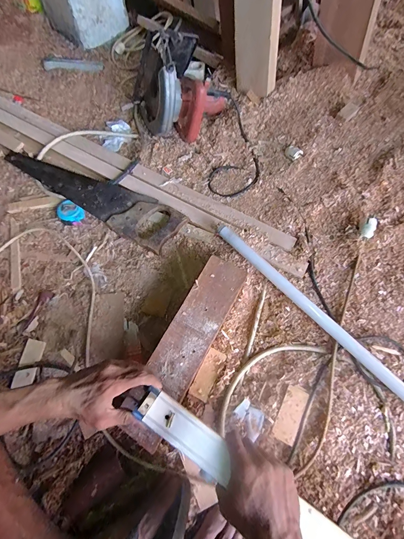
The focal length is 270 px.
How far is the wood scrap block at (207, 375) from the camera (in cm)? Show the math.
Edges: (219, 351), (196, 398)
Actual size ≈ 10.1 cm
Size in the image = √((219 − 196)² + (398 − 351)²) = 52 px
Depth = focal length × actual size / size in the image = 270 × 10.1 / 52 = 52.4 cm
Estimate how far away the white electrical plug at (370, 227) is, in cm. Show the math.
Edges: (373, 217), (364, 238)
Actual size ≈ 5.2 cm
Size in the image = √((373 − 364)² + (238 − 217)²) = 23 px
Depth = focal length × actual size / size in the image = 270 × 5.2 / 23 = 61.0 cm
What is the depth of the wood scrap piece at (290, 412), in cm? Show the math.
Edges: (299, 385), (280, 441)
Actual size ≈ 10.7 cm
Size in the image = √((299 − 280)² + (441 − 385)²) = 59 px
Depth = focal length × actual size / size in the image = 270 × 10.7 / 59 = 49.0 cm
